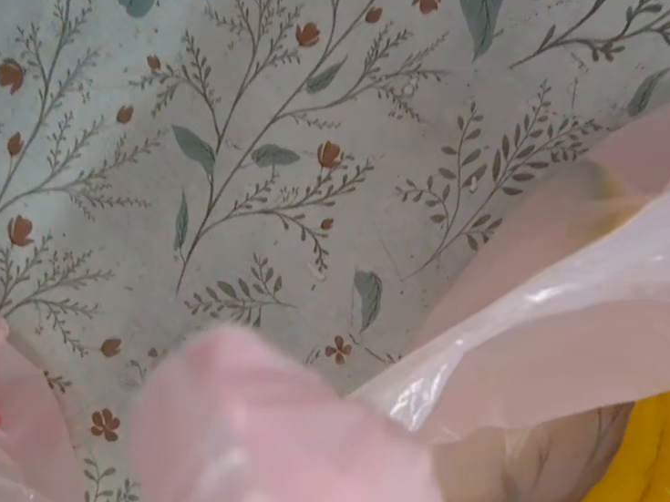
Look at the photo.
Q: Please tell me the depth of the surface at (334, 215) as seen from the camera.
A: 29.4 centimetres.
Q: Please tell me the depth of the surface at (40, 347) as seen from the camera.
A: 30.9 centimetres.
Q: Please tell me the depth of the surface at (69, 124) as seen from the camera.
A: 30.5 centimetres.
